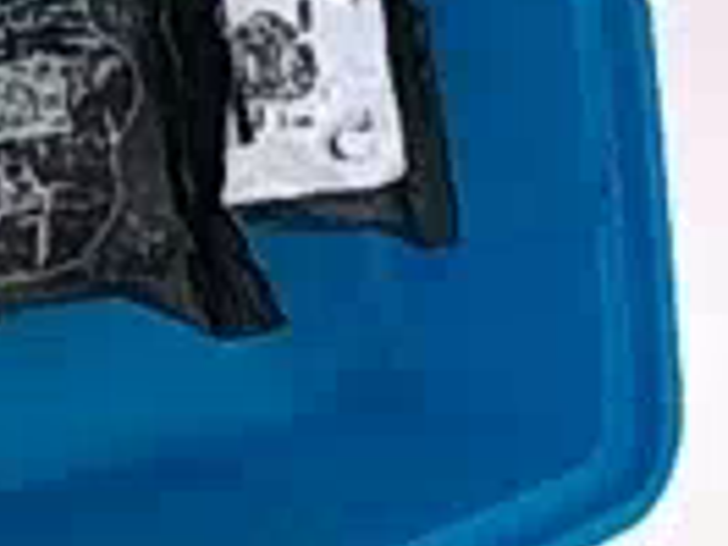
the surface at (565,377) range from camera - 10.7 inches
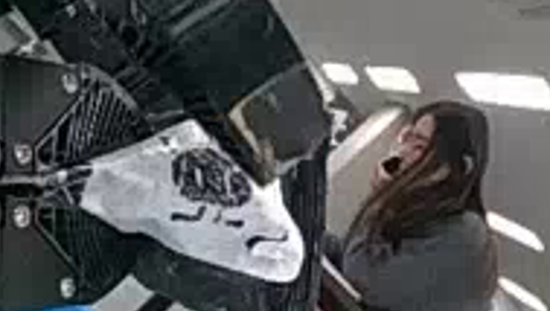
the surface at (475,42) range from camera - 168.6 inches
